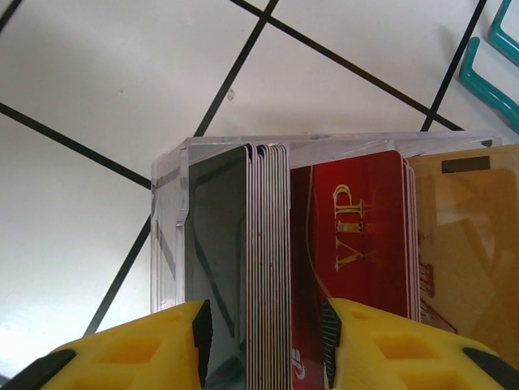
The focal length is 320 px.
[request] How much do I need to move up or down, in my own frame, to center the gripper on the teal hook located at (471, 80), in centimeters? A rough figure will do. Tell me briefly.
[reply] 5 cm up in the wrist view.
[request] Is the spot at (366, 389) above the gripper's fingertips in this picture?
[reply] No.
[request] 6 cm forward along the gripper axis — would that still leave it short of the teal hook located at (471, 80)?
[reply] yes
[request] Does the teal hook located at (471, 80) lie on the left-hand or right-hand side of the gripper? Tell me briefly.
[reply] Right, that's it.
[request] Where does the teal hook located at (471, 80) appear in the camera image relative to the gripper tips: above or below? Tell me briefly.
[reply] The teal hook located at (471, 80) appears above the gripper tips in the camera image.
